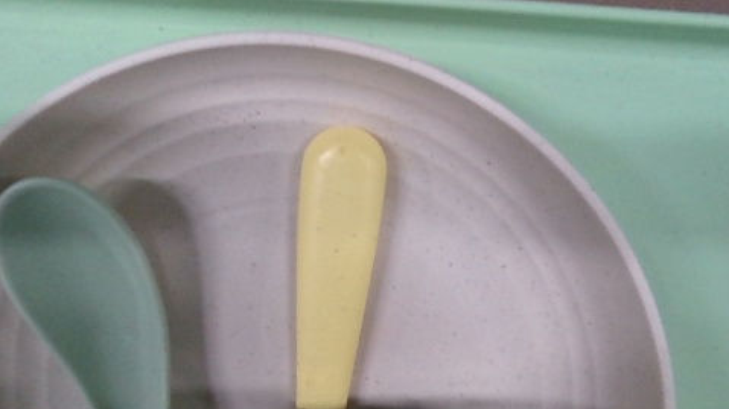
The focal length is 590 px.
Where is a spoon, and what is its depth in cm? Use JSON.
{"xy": [73, 268], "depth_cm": 14.9}
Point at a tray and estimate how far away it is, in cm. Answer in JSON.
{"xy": [722, 133], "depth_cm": 15.8}
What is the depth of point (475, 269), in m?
0.162
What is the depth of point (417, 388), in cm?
16.7
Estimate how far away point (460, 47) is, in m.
0.157
